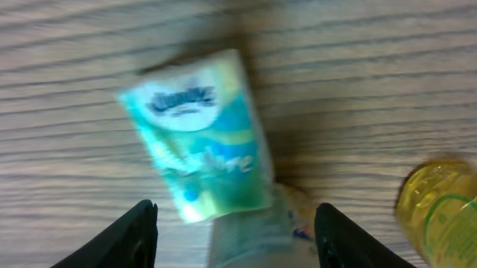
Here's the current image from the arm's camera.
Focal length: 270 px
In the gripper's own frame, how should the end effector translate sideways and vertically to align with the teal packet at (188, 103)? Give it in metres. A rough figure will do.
0.02 left, then 0.03 up
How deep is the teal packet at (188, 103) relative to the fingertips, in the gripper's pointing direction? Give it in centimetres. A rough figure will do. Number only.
3
